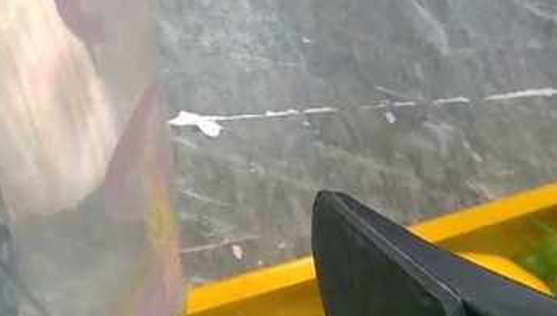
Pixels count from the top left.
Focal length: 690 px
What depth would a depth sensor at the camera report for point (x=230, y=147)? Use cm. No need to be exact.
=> Roughly 44 cm from the viewpoint.
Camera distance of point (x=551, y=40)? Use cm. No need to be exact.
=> The depth is 55 cm.
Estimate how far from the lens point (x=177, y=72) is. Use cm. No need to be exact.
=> That's 44 cm.
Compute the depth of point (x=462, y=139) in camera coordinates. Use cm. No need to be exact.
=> Depth: 50 cm.
